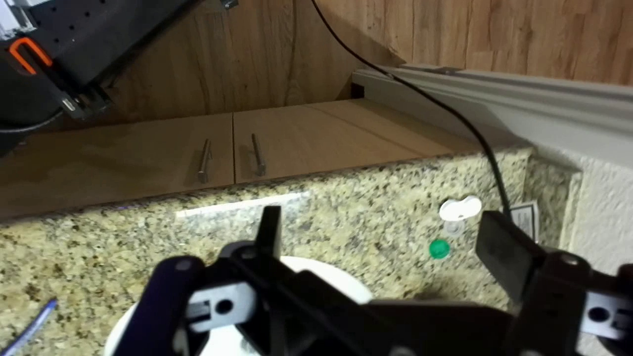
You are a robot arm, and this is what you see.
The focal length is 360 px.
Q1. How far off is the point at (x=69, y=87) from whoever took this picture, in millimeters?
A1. 479 millimeters.

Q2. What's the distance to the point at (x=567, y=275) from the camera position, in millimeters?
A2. 107 millimeters.

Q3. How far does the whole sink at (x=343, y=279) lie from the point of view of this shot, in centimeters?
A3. 54.8 centimeters.

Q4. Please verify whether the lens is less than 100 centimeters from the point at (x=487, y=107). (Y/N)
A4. Y.

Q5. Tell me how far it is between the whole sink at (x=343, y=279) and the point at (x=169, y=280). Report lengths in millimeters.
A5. 472 millimeters.

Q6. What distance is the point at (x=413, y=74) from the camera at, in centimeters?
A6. 96.5 centimeters.

